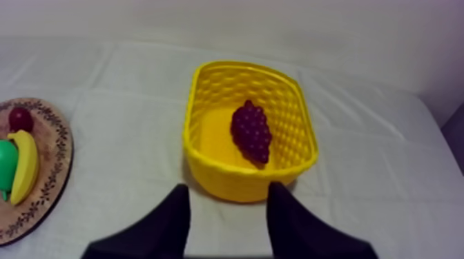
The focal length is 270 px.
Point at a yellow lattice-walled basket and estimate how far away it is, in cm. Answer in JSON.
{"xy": [206, 75], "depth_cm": 42.8}
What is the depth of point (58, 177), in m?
0.341
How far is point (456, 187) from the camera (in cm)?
49.8
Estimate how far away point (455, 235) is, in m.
0.406
